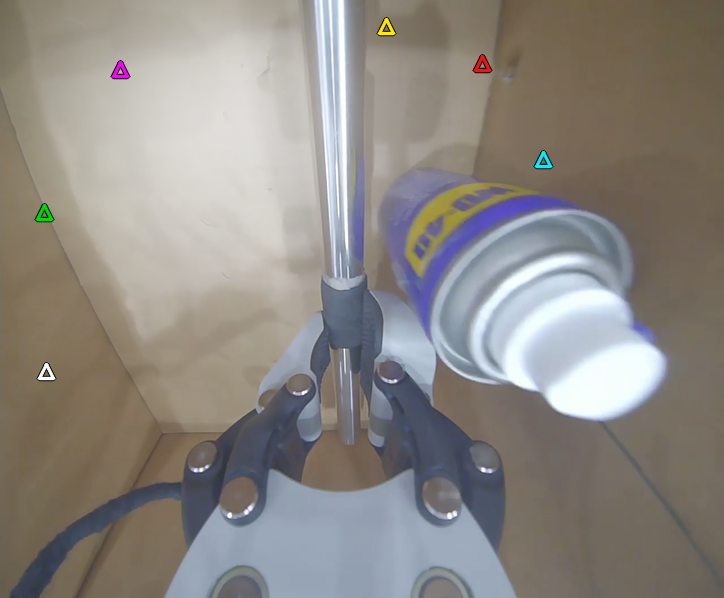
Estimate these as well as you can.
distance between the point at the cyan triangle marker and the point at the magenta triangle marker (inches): 6.7
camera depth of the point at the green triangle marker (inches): 5.0
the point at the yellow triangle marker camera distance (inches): 3.9
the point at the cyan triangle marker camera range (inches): 3.6
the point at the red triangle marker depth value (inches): 4.2
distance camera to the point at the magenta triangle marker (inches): 4.0
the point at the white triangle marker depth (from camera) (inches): 5.2
